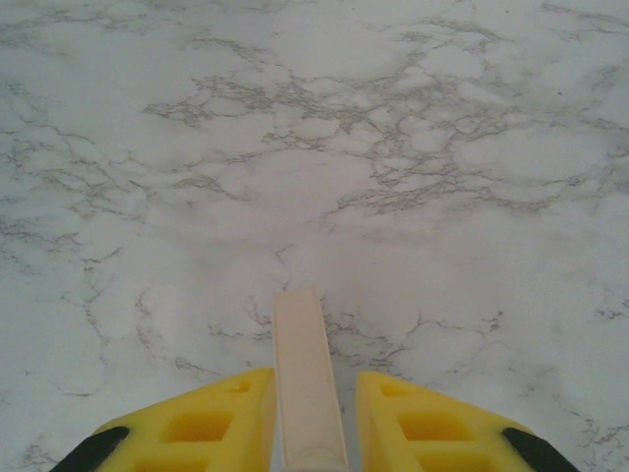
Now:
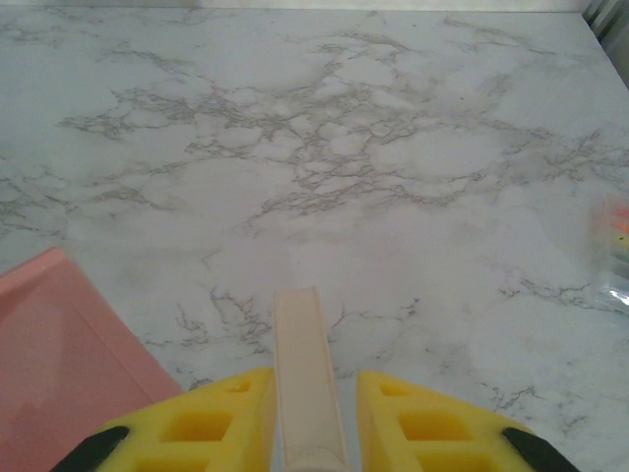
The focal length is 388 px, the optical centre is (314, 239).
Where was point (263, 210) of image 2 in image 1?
[339, 206]
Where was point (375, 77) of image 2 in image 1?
[462, 68]
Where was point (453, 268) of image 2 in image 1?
[543, 282]
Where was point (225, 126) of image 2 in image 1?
[302, 117]
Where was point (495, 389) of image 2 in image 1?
[589, 421]
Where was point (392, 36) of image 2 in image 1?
[482, 24]
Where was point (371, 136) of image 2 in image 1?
[456, 132]
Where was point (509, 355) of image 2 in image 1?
[607, 384]
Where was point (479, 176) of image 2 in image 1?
[576, 181]
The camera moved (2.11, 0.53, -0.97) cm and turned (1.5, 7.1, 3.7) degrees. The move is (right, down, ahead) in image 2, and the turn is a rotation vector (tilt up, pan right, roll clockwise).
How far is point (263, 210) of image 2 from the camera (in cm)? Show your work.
Match in image 1: (339, 206)
Lens distortion: small
Corrected for the turn = (339, 206) rotated by (-1.5, -7.1, -3.7) degrees = (289, 216)
Shift in x = 289 - 263 = 26 px
Pixels from centre = 289 - 314 = -25 px
Depth = (focal length * move right - pixels from centre * move ahead) / shift = (388 * 2.11 - (-25) * (-0.97)) / 26 = (818.68 - 24.25) / 26 = 794.43 / 26 = 30.6 cm
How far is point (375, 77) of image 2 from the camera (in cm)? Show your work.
Match in image 1: (462, 68)
Lens distortion: small
Corrected for the turn = (462, 68) rotated by (-1.5, -7.1, -3.7) degrees = (398, 79)
Shift in x = 398 - 375 = 23 px
Pixels from centre = 398 - 314 = 84 px
Depth = (focal length * move right - pixels from centre * move ahead) / shift = (388 * 2.11 - 84 * (-0.97)) / 23 = (818.68 - (-81.48)) / 23 = 900.16 / 23 = 39.1 cm
